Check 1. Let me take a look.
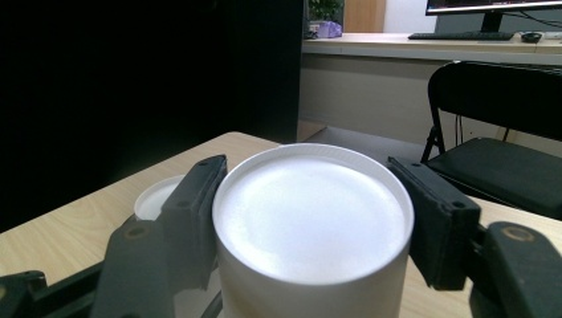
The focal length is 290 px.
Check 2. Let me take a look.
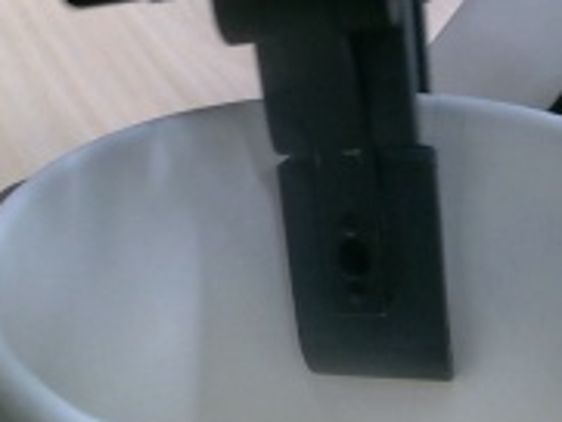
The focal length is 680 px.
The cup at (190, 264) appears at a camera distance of 9.7 centimeters.
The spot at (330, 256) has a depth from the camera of 8.4 centimeters.
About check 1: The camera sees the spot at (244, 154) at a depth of 57.2 centimeters.
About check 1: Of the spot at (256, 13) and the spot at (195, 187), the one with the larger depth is the spot at (256, 13).
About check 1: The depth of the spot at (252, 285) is 6.7 centimeters.
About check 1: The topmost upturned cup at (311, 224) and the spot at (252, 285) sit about 2.2 centimeters from each other.
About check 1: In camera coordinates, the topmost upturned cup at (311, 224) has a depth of 7.8 centimeters.
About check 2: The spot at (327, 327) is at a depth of 8.9 centimeters.
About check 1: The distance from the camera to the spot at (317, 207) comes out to 8.3 centimeters.
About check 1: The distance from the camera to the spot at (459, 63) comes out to 76.5 centimeters.
